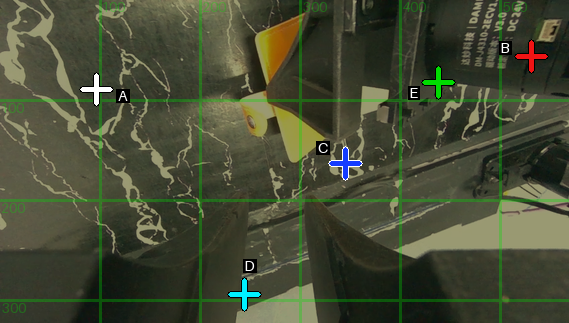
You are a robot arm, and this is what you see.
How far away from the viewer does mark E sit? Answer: 15.1 cm.
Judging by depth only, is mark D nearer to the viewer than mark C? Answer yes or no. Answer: No.
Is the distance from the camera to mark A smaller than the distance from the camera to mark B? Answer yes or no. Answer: No.
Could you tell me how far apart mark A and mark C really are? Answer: 23.6 cm.
